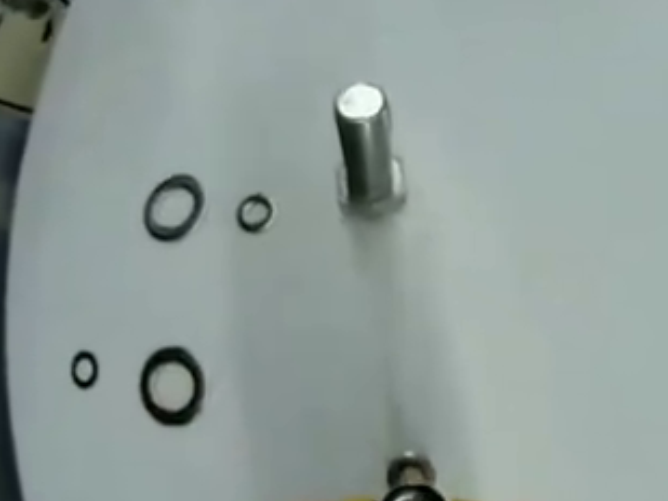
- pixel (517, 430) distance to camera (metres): 0.16
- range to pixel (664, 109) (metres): 0.21
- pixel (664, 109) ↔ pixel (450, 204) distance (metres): 0.15
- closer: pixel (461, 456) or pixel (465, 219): pixel (461, 456)
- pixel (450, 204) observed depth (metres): 0.20
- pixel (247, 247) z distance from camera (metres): 0.21
